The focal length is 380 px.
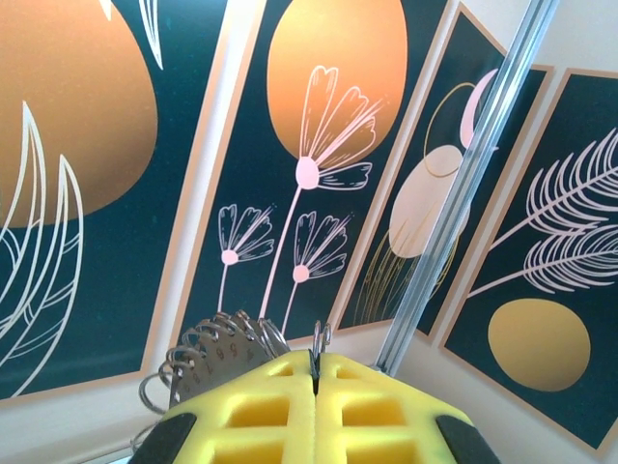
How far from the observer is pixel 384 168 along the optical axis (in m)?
0.658

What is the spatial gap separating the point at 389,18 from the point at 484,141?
390mm

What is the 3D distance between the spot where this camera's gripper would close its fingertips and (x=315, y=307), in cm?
60.7

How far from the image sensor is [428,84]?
2.099 feet

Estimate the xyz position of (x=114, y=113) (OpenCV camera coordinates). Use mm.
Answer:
(-181, -113, 357)

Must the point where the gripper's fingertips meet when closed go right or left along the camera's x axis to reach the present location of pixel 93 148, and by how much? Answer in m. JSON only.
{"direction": "left", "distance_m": 0.203}

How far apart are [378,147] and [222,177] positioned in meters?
0.282

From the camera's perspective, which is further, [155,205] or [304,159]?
[304,159]

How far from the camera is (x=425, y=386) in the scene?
90.8 cm

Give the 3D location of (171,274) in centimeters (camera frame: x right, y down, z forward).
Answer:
(-16.6, 4.9, 46.8)

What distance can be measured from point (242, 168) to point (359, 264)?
340 millimetres

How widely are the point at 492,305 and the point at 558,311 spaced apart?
0.119m

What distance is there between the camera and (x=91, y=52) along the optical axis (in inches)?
12.85

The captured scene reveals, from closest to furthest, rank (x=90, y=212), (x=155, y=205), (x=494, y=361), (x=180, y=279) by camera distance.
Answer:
(x=90, y=212) → (x=155, y=205) → (x=180, y=279) → (x=494, y=361)

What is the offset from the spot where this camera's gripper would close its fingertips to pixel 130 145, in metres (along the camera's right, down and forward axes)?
(-0.177, -0.122, 0.284)

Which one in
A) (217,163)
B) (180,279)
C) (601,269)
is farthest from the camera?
(601,269)

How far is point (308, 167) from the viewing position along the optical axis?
54.3 centimetres

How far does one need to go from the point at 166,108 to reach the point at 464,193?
0.658 metres

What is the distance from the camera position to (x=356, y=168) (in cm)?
61.1

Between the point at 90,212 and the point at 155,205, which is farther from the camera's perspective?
the point at 155,205

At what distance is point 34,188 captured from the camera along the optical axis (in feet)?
1.112

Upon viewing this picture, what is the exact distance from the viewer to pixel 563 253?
27.96 inches

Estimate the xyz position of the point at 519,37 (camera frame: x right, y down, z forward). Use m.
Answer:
(0.421, -0.389, 0.748)

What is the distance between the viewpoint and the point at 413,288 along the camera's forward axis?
0.901 meters

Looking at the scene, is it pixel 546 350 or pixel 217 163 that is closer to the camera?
pixel 217 163

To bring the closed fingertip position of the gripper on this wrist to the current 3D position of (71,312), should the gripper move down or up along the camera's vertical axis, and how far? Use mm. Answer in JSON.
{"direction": "down", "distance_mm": 50}

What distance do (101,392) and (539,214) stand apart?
2.609 feet
